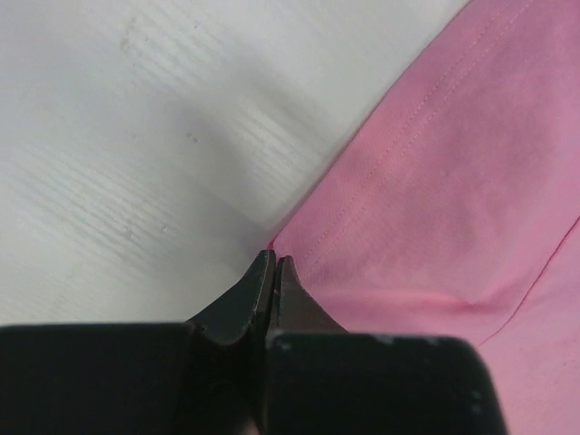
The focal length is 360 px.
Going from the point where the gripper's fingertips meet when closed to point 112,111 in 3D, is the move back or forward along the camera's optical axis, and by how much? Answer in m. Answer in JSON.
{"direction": "back", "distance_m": 0.023}

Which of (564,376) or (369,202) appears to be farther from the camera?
(564,376)

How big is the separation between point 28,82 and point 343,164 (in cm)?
11.6

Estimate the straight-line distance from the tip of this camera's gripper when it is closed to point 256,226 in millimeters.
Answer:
17

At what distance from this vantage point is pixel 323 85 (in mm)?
138

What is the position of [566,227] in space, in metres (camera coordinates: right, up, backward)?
(0.139, -0.003, -0.176)

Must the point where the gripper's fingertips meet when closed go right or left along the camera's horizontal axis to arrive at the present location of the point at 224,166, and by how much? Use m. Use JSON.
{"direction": "left", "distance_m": 0.020}

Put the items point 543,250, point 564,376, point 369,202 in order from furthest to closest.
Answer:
1. point 564,376
2. point 543,250
3. point 369,202

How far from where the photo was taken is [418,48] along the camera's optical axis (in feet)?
0.466

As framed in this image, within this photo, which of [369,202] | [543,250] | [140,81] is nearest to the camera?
[140,81]

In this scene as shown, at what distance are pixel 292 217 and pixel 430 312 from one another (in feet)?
0.283

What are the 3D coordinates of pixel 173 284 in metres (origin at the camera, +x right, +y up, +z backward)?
(-0.048, -0.026, -0.150)

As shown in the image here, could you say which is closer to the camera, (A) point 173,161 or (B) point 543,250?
(A) point 173,161

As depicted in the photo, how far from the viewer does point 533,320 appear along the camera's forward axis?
0.628ft

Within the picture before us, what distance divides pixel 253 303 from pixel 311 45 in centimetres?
9.8

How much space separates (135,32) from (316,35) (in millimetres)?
64

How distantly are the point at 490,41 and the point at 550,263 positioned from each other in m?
0.116

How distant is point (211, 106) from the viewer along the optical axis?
133 millimetres

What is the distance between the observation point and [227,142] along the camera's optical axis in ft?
0.452

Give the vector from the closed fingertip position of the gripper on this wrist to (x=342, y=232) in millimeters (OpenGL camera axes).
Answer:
(28, 13, -1)

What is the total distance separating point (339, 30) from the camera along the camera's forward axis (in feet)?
0.439

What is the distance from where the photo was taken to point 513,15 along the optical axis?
13.8 centimetres

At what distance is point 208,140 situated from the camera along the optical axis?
136 millimetres

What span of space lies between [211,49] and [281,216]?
0.068 m

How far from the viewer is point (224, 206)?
0.475 ft

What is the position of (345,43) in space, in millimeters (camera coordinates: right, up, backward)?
(22, 68, -135)

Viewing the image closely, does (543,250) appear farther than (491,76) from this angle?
Yes
